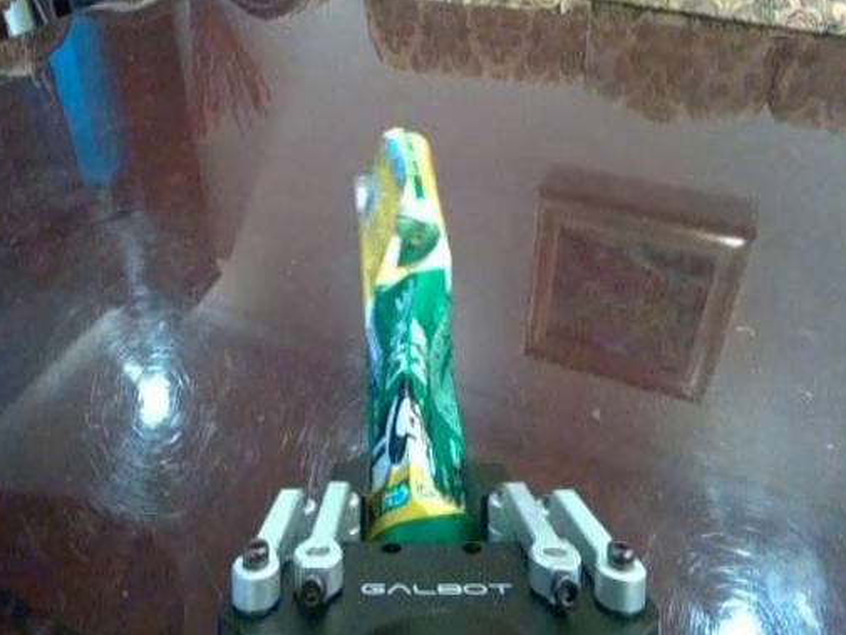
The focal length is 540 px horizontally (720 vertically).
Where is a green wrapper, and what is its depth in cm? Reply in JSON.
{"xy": [404, 377], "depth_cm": 21.0}
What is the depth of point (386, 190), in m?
0.305
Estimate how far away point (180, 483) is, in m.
0.247
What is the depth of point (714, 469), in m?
0.244
